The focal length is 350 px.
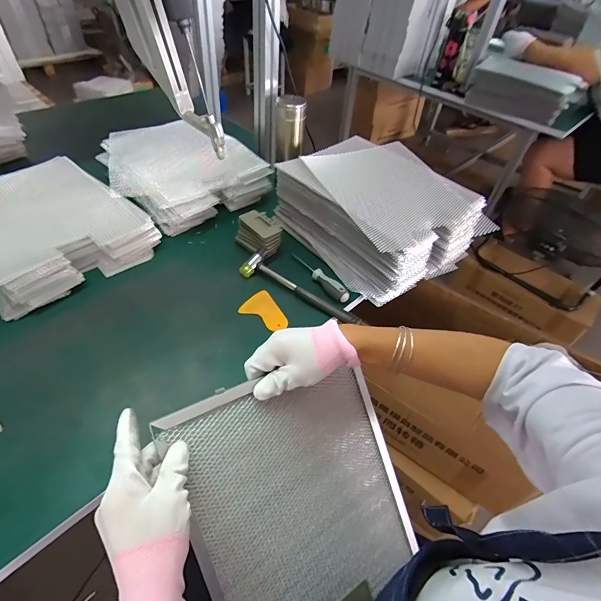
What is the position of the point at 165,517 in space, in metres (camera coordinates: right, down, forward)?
(-0.106, 0.171, 0.278)

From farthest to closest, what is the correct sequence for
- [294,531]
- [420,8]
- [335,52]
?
[335,52] > [420,8] > [294,531]

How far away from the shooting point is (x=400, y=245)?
1.865 ft

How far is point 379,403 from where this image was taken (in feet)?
2.49

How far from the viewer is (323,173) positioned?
72.9 centimetres

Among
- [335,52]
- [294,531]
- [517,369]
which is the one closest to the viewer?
[517,369]

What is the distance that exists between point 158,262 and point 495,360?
588mm

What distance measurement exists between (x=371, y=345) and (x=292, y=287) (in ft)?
0.96

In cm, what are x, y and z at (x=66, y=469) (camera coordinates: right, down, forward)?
(-29.3, 21.1, 44.0)

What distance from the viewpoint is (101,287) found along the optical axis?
622mm

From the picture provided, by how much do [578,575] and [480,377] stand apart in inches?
7.27

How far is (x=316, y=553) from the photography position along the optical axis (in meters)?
0.41

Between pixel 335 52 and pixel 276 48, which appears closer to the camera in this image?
pixel 276 48

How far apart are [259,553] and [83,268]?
556 millimetres

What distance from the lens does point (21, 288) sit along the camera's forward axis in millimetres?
544

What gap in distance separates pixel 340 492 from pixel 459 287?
154.0cm

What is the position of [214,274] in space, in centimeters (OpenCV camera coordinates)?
(-16.4, -4.9, 67.0)

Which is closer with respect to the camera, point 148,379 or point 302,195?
point 148,379

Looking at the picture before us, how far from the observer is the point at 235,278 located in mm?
671

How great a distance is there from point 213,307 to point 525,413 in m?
0.48

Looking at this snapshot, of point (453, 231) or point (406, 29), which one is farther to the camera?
point (406, 29)

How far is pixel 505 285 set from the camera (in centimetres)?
154.9

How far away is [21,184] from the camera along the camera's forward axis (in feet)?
2.26
